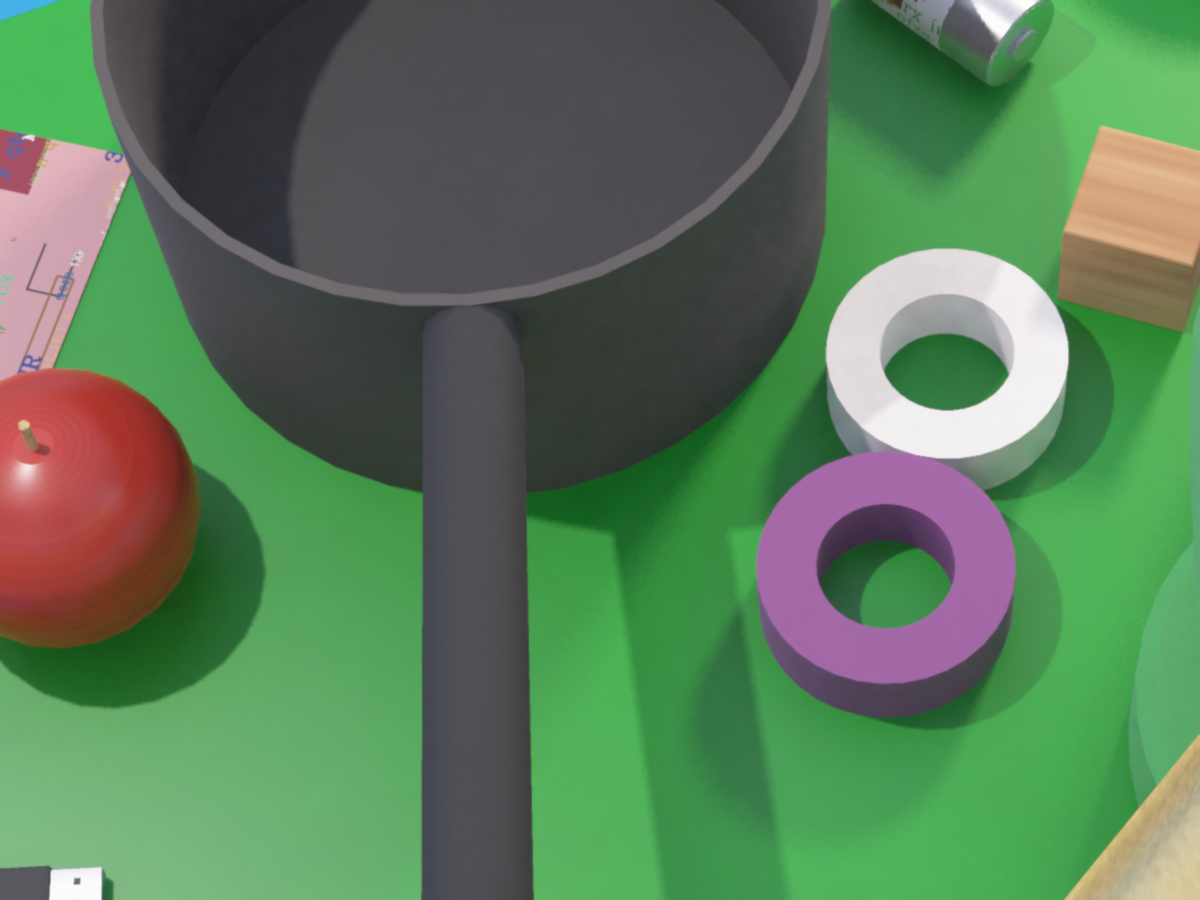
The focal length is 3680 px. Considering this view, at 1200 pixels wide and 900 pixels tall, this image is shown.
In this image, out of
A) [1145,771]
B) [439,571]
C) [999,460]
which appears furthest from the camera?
[999,460]

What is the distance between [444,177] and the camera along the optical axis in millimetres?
923

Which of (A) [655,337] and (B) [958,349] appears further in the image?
(B) [958,349]

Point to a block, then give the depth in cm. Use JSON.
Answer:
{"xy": [1135, 231], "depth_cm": 87.0}

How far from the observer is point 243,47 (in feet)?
3.088

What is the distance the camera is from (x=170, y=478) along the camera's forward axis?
841 mm

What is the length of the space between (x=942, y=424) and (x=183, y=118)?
20.8 cm

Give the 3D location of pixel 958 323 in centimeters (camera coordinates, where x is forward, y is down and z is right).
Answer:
(89.2, -3.1, 8.7)

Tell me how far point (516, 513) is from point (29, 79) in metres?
0.248

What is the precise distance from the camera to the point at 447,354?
31.20 inches

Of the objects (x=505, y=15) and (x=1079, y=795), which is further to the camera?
(x=505, y=15)

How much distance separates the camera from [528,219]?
3.003 ft

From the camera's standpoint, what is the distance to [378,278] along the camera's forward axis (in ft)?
2.986

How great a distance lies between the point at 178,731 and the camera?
2.823 ft

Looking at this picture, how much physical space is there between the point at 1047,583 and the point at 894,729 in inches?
2.04

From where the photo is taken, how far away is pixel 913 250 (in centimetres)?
90.8

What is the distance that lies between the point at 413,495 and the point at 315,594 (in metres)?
0.034

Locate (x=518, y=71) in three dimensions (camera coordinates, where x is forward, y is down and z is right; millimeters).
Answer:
(936, -96, -21)
